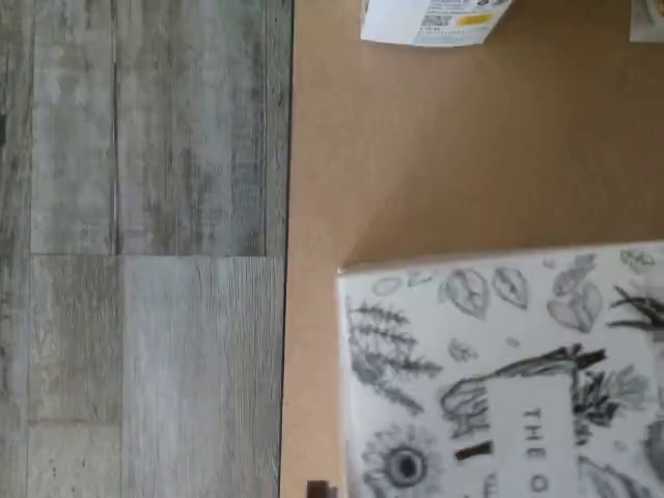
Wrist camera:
Give an estimate of the distance between the point at (433, 321) and the point at (212, 81). (Unit: mm) Leave out the unit.
295

please estimate depth for the point at (249, 394)
(Unit: mm) Leave out the unit.
367

How much larger is the depth of the point at (212, 81) than that of the point at (433, 321) in mm? Leave out the unit.
255

does the point at (110, 444) exceed 150 mm in distance from the camera
Yes

How far off is the point at (266, 305) from whoever took this picture in mm? Leave out the unit.
368

